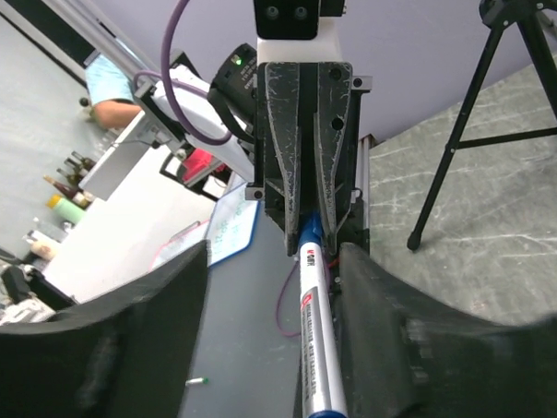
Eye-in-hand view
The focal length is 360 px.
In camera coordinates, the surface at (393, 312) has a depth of 0.08 m.
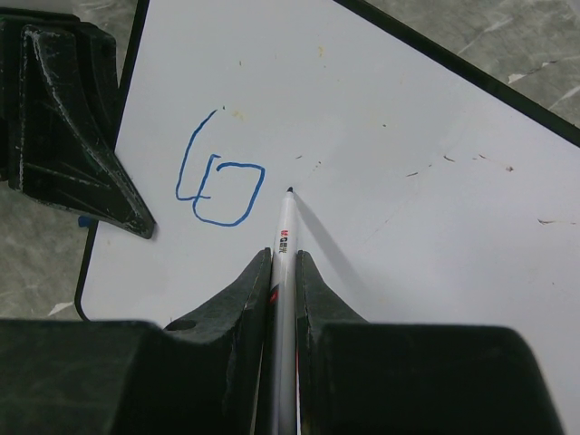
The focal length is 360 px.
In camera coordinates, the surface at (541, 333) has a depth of 0.19 m.
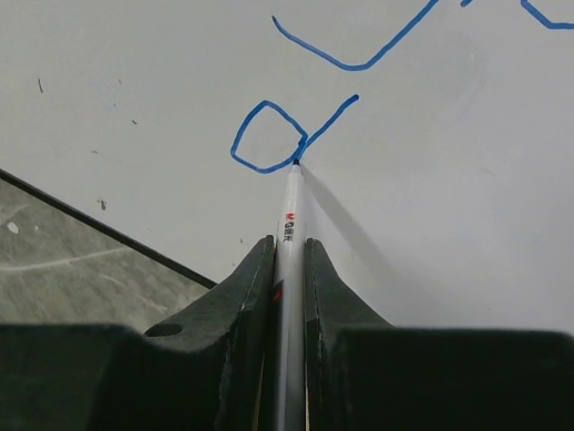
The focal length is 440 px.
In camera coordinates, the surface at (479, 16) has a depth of 0.15 m.
